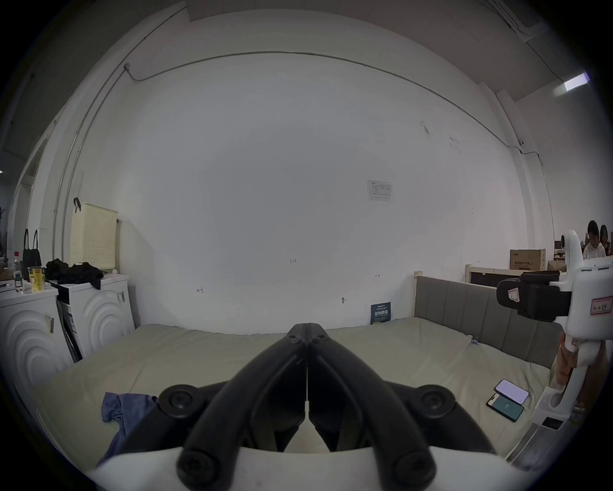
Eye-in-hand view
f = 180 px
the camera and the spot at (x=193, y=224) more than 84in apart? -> no
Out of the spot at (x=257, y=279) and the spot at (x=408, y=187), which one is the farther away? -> The spot at (x=408, y=187).
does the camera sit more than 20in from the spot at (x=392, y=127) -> yes
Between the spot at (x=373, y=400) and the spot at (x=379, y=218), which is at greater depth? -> The spot at (x=379, y=218) is farther.
